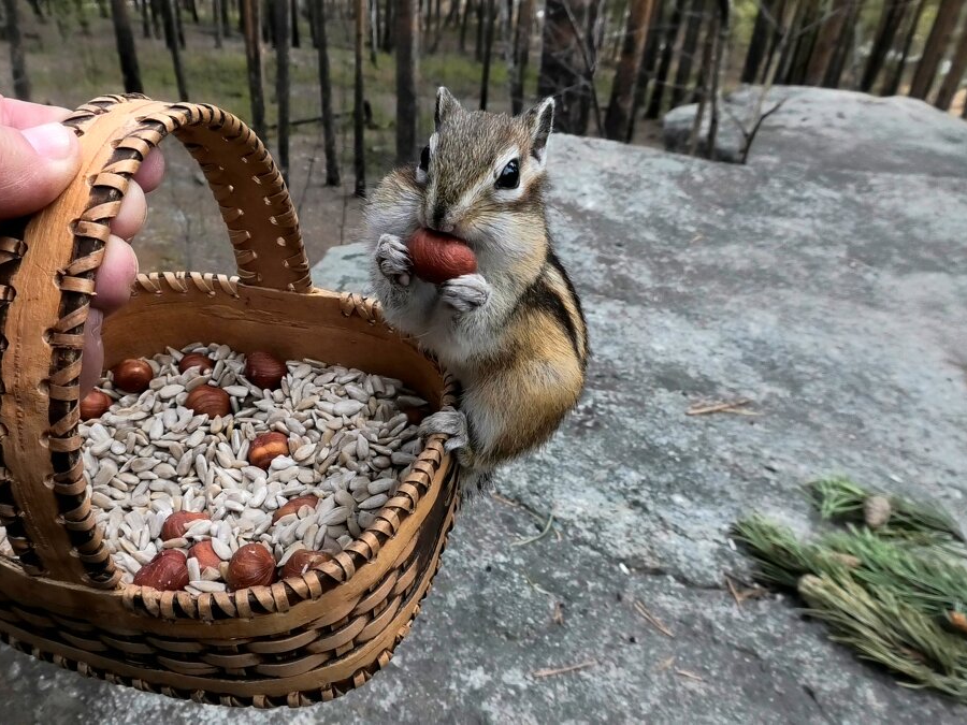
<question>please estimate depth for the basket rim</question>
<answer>Depth: 20.6 centimetres.</answer>
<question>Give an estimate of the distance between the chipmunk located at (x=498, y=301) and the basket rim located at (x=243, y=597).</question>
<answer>About 12.5 centimetres.</answer>
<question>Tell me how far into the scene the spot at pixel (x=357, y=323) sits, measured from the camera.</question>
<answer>It's about 33.9 centimetres away.</answer>
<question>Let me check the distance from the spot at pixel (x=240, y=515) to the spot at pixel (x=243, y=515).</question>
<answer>0.2 centimetres or so.</answer>
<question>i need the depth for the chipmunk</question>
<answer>The depth is 27.5 centimetres.</answer>
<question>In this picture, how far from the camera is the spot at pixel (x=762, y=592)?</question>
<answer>The depth is 32.1 centimetres.</answer>
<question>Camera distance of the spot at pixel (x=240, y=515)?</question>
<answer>I'd estimate 29.4 centimetres.</answer>
